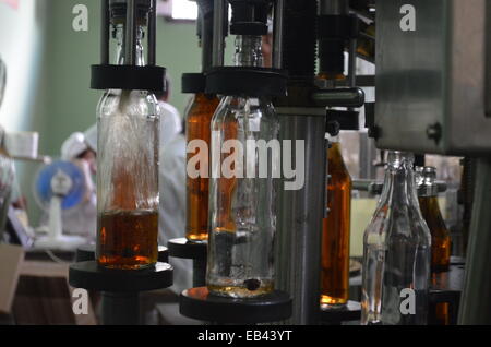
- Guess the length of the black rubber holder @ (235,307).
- 0.1 meters
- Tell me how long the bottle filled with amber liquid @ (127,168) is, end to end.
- 0.3 meters
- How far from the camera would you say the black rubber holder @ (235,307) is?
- 1.3 meters
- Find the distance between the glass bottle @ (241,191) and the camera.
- 1.4 meters
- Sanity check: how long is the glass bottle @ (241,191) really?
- 0.3 meters
